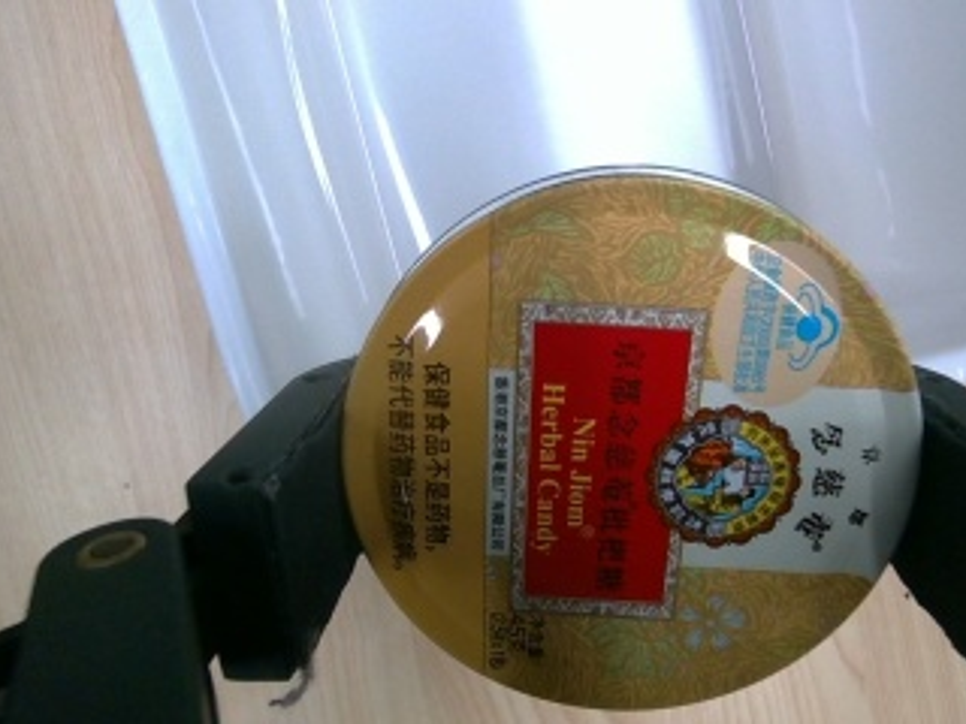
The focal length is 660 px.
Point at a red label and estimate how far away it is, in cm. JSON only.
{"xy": [611, 369], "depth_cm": 7.6}
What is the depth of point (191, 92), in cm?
23.1
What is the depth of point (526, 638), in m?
0.084
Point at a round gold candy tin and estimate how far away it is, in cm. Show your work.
Pixel: (635, 417)
Endpoints: (511, 684), (754, 198)
Apparent size = √((754 − 511)² + (684 − 198)²) = 543 px
Actual size ≈ 6.8 cm
Distance from the camera = focal length × actual size ÷ apparent size = 660 × 6.8 ÷ 543 = 8.3 cm
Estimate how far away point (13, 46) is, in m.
0.228
